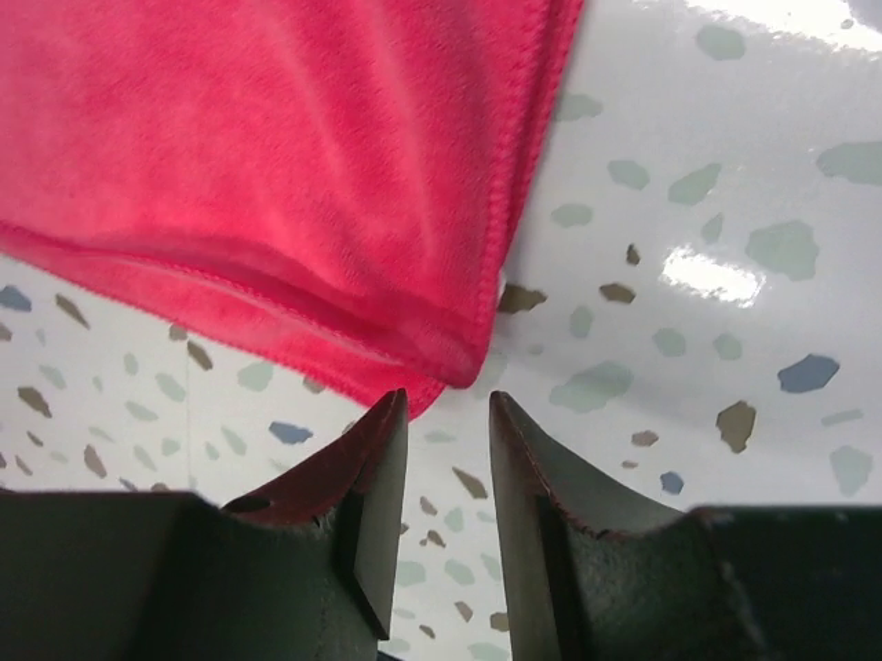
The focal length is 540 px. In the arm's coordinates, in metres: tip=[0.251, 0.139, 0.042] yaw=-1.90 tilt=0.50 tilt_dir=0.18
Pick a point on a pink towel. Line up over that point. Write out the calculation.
Pink towel: pixel (292, 178)
Going straight down, the gripper lands at: (468, 363)
Gap right in the image ≈ -0.056 m
Gap up in the image ≈ 0.055 m
Image right, in the arm's axes = (cos(yaw), sin(yaw)) = (cos(-1.90), sin(-1.90)) = (-0.323, -0.946)
Image up, in the arm's axes = (-sin(yaw), cos(yaw)) = (0.946, -0.323)
Move = gap right × image right + gap up × image up = -0.056 × (-0.323, -0.946) + 0.055 × (0.946, -0.323) = (0.070, 0.035) m
Goal = tip + move = (0.251, 0.139) + (0.070, 0.035) = (0.321, 0.174) m
Length of the move = √(0.070² + 0.035²) = 0.078 m
Lined up to begin with (within 0.02 m)? 0.078 ≥ 0.02, so no
